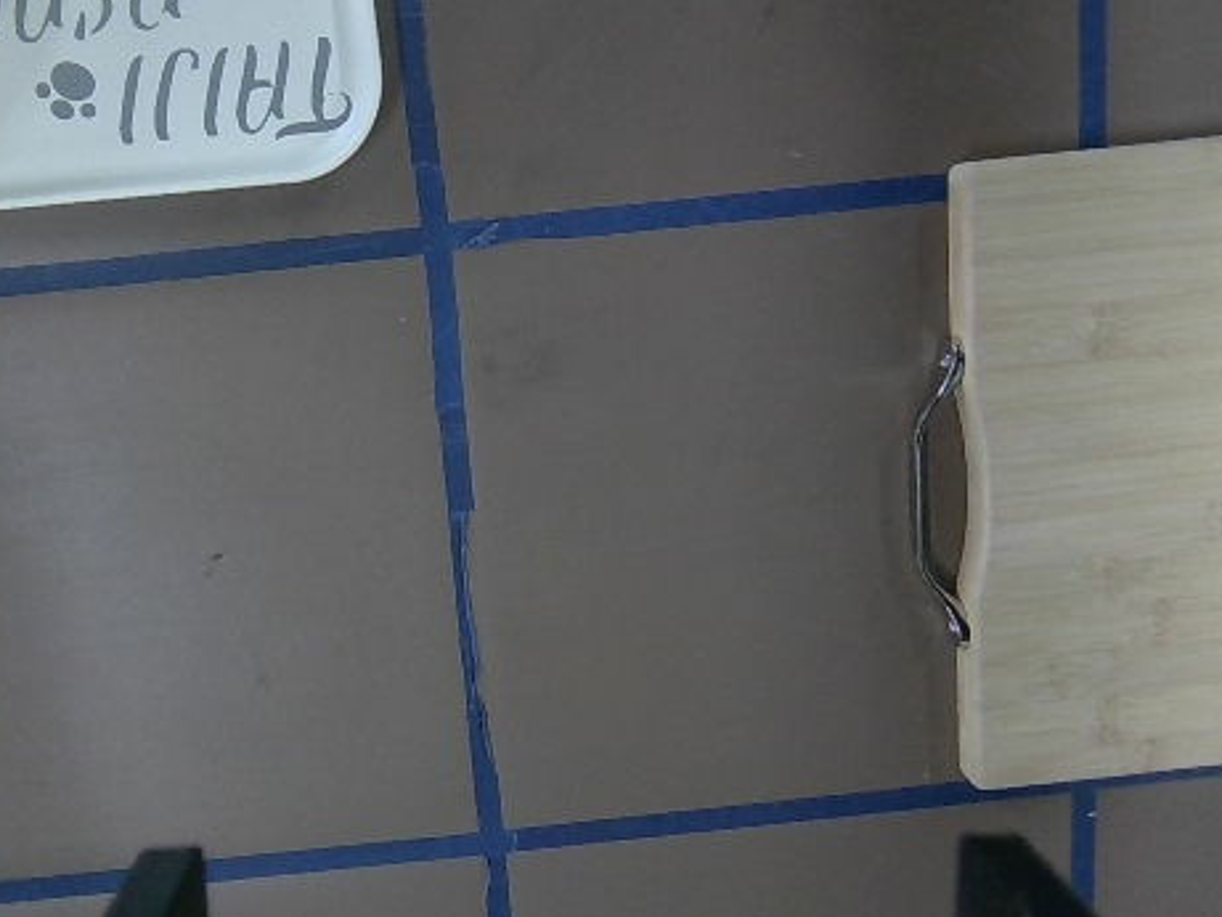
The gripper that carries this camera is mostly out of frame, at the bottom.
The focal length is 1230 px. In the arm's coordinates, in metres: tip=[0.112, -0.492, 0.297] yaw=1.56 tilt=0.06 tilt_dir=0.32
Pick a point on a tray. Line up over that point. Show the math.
Tray: pixel (27, 160)
Where the gripper would land: (502, 463)
Error right in the picture ≈ -0.162 m
Error up in the picture ≈ 0.112 m
Picture right, in the arm's axes = (cos(yaw), sin(yaw)) = (cos(1.56), sin(1.56)) = (0.011, 1.000)
Picture up, in the arm's axes = (-sin(yaw), cos(yaw)) = (-1.000, 0.011)
Move = error right · picture right + error up · picture up = -0.162 · (0.011, 1.000) + 0.112 · (-1.000, 0.011) = (-0.114, -0.161) m
Goal = tip + move = (0.112, -0.492) + (-0.114, -0.161) = (-0.002, -0.653) m
Length of the move = √((-0.114)² + (-0.161)²) = 0.197 m
Lined up already (within 0.02 m)? 0.197 ≥ 0.02, so no
